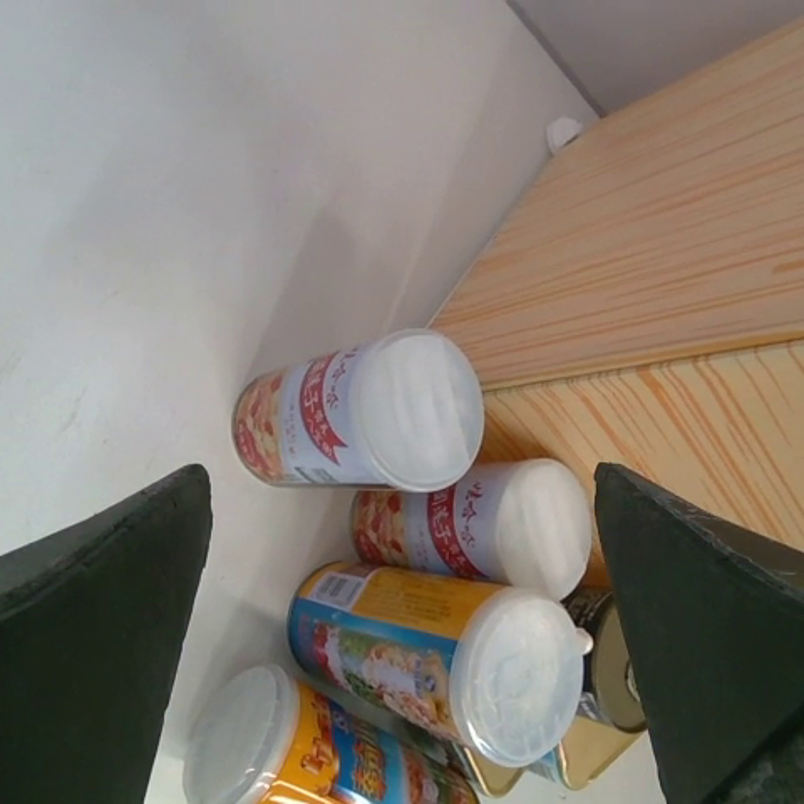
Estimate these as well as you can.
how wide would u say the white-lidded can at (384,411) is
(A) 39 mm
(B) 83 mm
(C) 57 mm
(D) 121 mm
(C)
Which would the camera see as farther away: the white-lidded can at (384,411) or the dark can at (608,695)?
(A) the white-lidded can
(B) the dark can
(B)
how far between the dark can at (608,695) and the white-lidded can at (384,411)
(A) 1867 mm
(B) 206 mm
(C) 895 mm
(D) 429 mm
(B)
